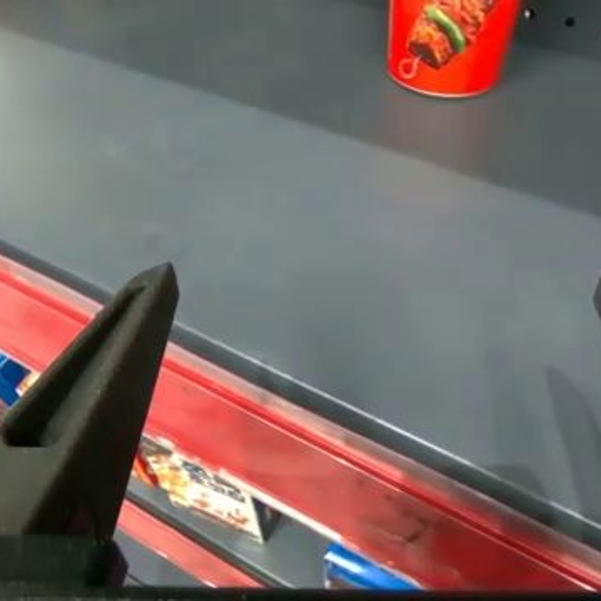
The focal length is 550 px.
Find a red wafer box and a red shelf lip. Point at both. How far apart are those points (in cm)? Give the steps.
Red wafer box: pixel (451, 34), depth ≈ 27.0 cm
Red shelf lip: pixel (408, 516), depth ≈ 16.5 cm
Gap across the image ≈ 20.1 cm
Depth gap = 27.0 - 16.5 = 10.5 cm
Straight-line distance = √(gap across the image² + depth gap²) = √(20.1² + 10.5²) = 22.7 cm
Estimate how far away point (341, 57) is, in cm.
30.5
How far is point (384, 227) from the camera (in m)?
0.223
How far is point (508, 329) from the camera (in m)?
0.192
